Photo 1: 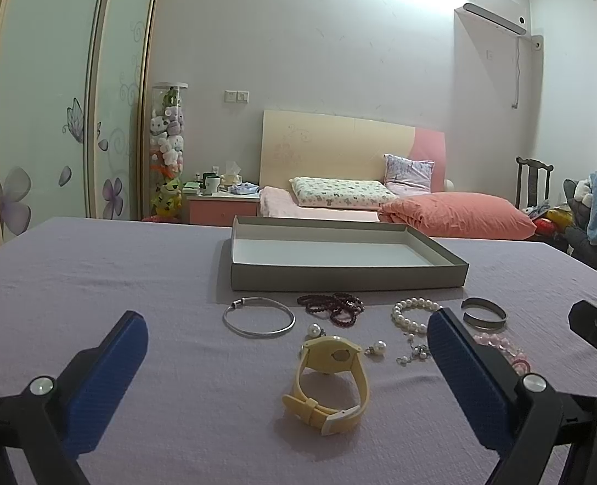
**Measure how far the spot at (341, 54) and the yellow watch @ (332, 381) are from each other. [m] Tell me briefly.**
Around 2.50m, point to point.

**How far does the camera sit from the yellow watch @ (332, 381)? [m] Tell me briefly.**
It's roughly 0.26m from the lens.

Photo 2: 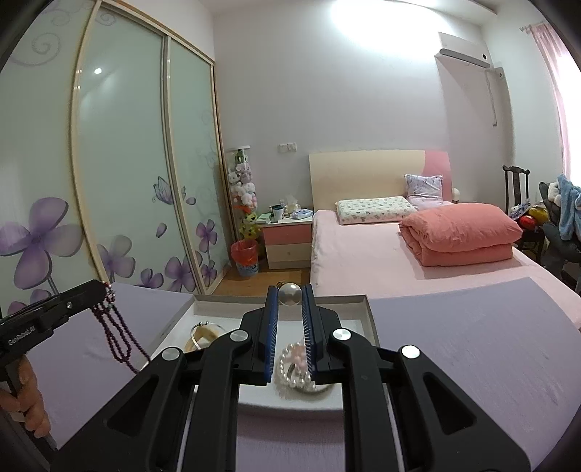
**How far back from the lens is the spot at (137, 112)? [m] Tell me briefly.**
About 1.00m from the camera.

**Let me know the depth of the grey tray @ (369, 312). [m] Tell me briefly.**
It's roughly 0.32m from the lens.

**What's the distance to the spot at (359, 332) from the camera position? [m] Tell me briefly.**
Depth: 0.31m.

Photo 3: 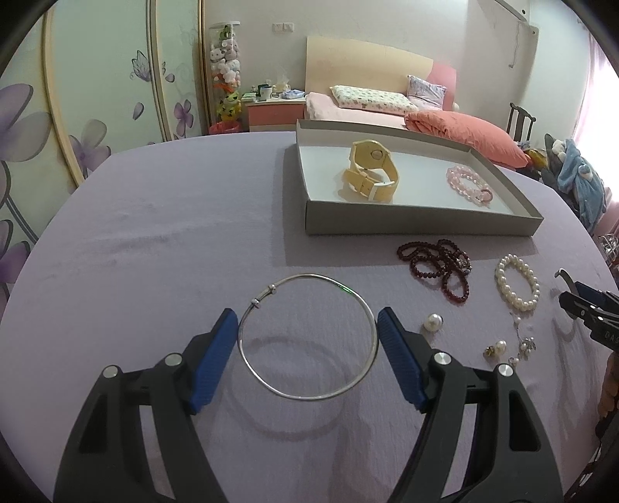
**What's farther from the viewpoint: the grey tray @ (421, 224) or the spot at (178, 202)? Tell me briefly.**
It would be the spot at (178, 202).

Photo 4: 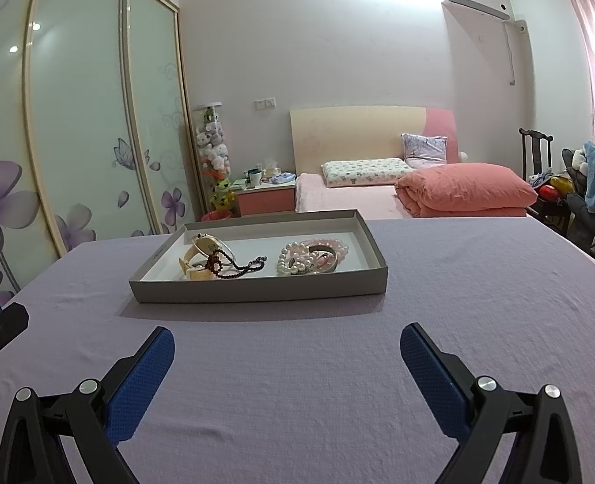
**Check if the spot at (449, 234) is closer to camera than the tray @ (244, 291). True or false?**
false

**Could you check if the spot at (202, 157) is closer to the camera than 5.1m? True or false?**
true

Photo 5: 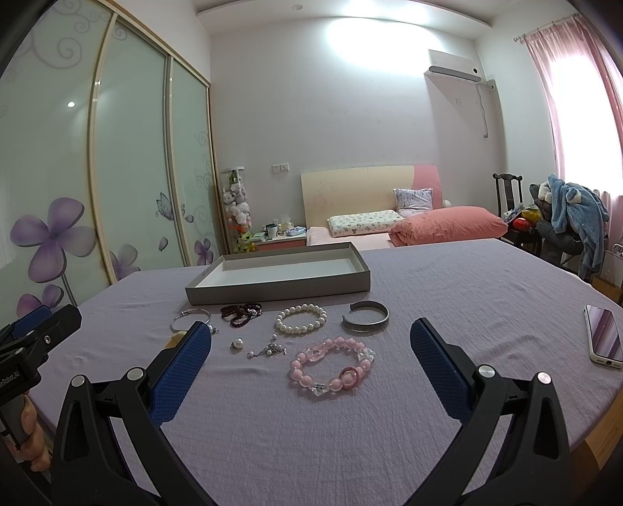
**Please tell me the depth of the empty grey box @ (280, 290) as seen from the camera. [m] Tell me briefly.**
Around 0.38m.

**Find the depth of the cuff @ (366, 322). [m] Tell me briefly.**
0.30m from the camera.

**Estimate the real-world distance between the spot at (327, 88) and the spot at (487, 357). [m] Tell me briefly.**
About 2.65m, straight-line.

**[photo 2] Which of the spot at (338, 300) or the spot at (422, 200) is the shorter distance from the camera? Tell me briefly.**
Looks like the spot at (338, 300).

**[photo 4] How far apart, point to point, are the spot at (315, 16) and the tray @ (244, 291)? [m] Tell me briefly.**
My estimate is 2.45m.

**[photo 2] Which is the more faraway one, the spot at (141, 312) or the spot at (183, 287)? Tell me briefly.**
The spot at (183, 287) is the farther one.

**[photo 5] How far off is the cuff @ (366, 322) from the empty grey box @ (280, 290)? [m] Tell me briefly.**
approx 0.15m

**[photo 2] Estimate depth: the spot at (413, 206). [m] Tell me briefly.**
Close to 1.72m.

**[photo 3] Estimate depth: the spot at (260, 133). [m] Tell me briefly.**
I'd estimate 0.36m.

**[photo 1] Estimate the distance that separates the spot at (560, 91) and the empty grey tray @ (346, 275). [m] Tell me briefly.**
Around 3.30m, point to point.

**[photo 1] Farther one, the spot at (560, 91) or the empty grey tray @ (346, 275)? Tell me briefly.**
It would be the spot at (560, 91).

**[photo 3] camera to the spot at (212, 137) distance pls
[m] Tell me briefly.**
It's roughly 0.35m from the lens.

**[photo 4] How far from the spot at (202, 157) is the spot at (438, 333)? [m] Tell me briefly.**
Somewhere around 2.21m.

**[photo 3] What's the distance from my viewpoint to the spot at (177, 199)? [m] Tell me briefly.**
0.23m from the camera.

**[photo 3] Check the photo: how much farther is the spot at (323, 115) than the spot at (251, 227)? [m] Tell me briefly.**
Close to 1.15m.

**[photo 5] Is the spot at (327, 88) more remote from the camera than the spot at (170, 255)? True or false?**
true

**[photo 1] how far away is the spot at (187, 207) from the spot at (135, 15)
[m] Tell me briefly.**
approx 1.35m

